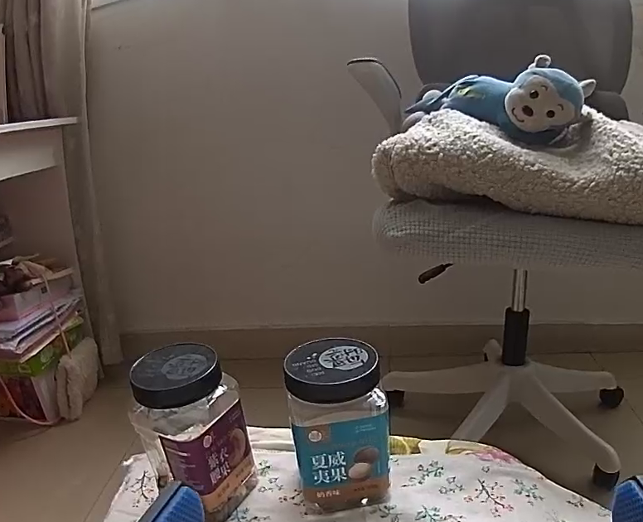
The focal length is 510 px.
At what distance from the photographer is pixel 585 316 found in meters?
1.321

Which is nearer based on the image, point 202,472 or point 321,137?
point 202,472

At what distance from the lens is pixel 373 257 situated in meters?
1.359

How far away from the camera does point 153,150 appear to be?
1.335 meters

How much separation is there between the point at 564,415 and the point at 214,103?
3.661ft

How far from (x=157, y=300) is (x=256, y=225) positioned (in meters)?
0.378

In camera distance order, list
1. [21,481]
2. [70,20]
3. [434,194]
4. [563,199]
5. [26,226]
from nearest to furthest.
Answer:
[563,199] → [434,194] → [21,481] → [70,20] → [26,226]

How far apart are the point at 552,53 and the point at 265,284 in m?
0.940

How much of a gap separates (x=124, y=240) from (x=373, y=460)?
3.784 feet

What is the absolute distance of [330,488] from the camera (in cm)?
47.4

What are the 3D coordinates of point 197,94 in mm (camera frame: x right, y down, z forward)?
(-338, -448, 1290)

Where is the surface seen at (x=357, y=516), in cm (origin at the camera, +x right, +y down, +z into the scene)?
(3.1, 25.6, 46.9)

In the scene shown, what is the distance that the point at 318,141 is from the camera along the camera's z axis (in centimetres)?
129.7

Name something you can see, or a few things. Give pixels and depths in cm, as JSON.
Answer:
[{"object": "teal-label jar", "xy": [337, 438], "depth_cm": 45.7}, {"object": "purple-label jar", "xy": [193, 434], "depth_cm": 45.2}]

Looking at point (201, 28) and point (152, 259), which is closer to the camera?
point (201, 28)

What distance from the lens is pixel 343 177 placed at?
4.314 ft

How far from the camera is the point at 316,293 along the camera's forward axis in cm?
140.3

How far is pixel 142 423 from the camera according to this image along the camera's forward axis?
0.467 metres
